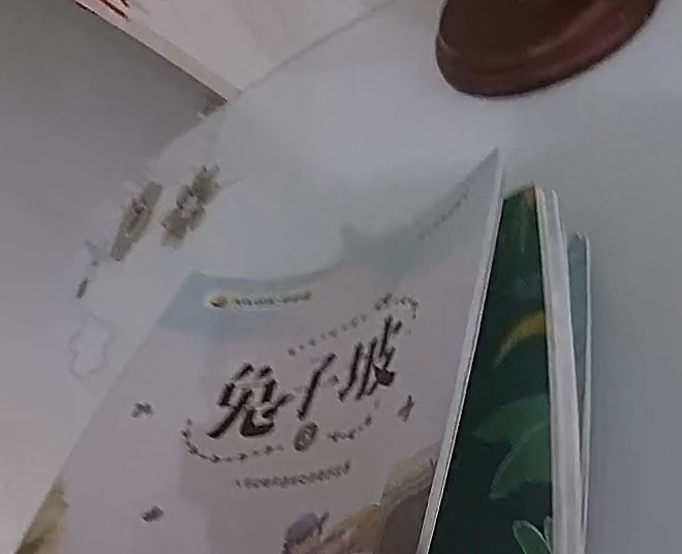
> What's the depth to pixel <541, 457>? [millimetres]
159
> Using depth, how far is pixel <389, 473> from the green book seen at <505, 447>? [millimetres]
35
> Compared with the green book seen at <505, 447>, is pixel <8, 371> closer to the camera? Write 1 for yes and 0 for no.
0
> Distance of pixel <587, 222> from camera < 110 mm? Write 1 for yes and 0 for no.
0
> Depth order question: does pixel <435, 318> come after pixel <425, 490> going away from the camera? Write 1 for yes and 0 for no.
1
